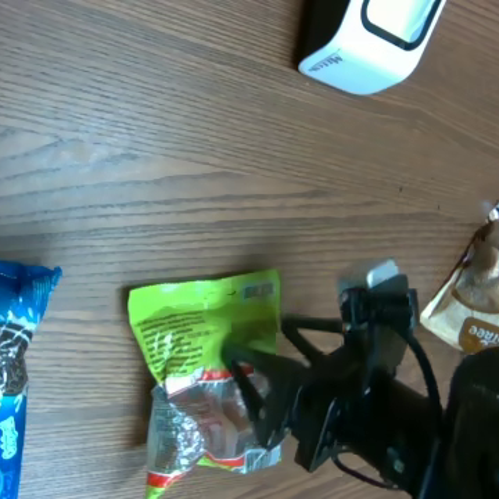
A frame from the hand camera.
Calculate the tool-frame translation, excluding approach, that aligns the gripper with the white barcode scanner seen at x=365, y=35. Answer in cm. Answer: You'd move 11.7 cm to the right and 7.0 cm up.
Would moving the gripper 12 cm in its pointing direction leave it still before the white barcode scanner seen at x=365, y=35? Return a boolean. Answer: True
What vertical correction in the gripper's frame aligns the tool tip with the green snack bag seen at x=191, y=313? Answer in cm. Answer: The gripper's vertical error to the green snack bag seen at x=191, y=313, expressed in its own frame, is 13.4 cm down.
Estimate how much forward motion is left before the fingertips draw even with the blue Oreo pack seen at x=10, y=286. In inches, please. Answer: It's 6.5 in.
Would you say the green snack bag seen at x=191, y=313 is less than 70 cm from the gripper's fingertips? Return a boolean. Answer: True
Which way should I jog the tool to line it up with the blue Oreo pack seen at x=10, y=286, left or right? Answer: Left for the blue Oreo pack seen at x=10, y=286.
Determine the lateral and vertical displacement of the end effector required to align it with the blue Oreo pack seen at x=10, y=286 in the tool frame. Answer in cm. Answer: The in-plane displacement from the gripper axis to the blue Oreo pack seen at x=10, y=286 amounts to 12.2 cm to the left and 6.7 cm down.
